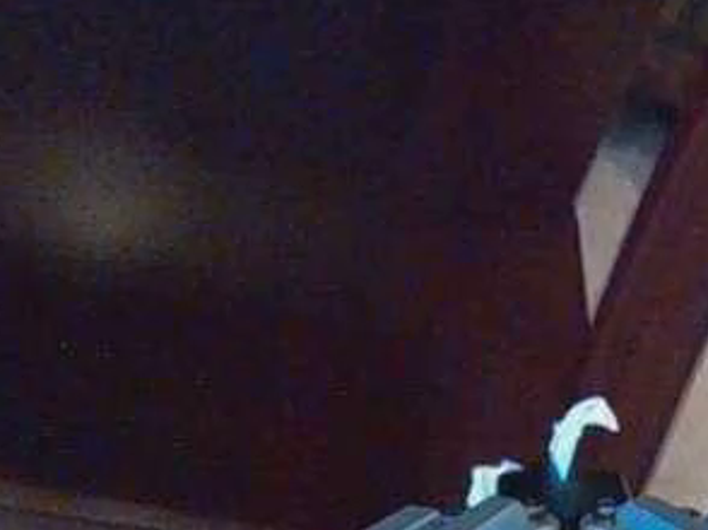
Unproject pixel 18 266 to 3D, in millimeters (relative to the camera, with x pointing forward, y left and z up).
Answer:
(778, 255, -1)

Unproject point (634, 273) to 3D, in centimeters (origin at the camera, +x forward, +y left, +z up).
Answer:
(53.2, -16.3, -0.5)

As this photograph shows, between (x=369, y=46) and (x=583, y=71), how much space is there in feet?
0.647

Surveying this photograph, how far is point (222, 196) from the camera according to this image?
812 mm

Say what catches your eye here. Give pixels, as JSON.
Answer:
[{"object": "white scrap", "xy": [574, 432]}]

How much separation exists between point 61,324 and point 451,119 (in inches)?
14.62

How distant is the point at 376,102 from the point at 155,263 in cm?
23.0

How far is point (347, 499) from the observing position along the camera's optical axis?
0.685 m

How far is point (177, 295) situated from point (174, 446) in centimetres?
13.5

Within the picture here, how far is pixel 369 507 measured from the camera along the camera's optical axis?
26.80 inches

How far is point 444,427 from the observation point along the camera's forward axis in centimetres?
74.4

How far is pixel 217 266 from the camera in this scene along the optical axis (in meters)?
0.808

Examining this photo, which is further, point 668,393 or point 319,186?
point 319,186

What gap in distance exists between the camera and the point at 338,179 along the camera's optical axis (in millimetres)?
845

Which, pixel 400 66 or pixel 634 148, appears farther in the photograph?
pixel 634 148

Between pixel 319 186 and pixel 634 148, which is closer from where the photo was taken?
pixel 319 186

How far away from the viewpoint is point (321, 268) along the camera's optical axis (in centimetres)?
82.8

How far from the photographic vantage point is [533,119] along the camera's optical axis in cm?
87.0
